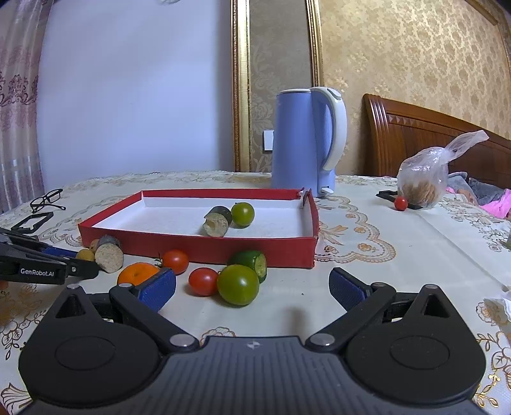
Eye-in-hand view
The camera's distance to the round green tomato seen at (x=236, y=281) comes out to 0.180 m.
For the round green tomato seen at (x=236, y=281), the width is 0.034 m.
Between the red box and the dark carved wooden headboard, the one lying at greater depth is the dark carved wooden headboard.
